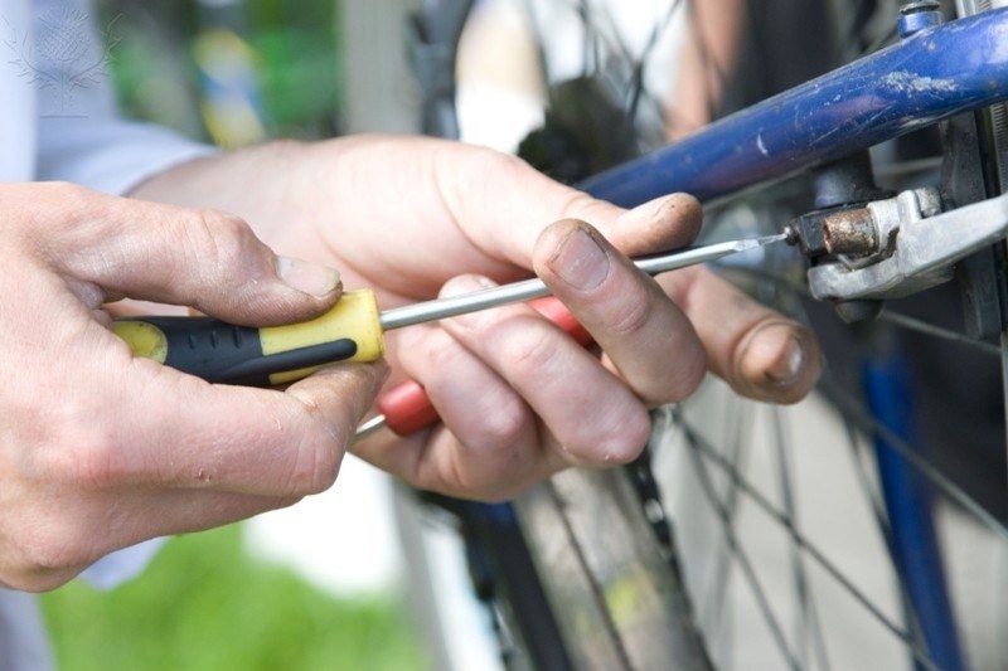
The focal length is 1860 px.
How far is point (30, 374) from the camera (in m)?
0.442
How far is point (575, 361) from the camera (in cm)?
51.8
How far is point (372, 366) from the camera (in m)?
0.485
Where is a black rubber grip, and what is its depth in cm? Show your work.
Location: (236, 350)
Edge pixels: (137, 320), (352, 355)
Span in the image = sqrt((352 - 137)**2 + (355 - 320)**2) = 218 px
Physical span ~ 5.6 cm
Distance = focal length * physical span / span in the image = 1860 * 5.6 / 218 = 47.8 cm
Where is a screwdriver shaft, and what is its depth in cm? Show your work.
Location: (539, 288)
Edge pixels: (381, 322), (781, 236)
Span in the image = sqrt((781 - 381)**2 + (322 - 236)**2) = 409 px
Physical span ~ 10.6 cm
Distance = focal length * physical span / span in the image = 1860 * 10.6 / 409 = 48.2 cm
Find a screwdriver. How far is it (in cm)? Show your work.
Location: (344, 326)
Edge pixels: (137, 351), (783, 236)
Span in the image = sqrt((783 - 137)**2 + (351 - 236)**2) = 656 px
Physical span ~ 16.8 cm
Distance = focal length * physical span / span in the image = 1860 * 16.8 / 656 = 47.6 cm
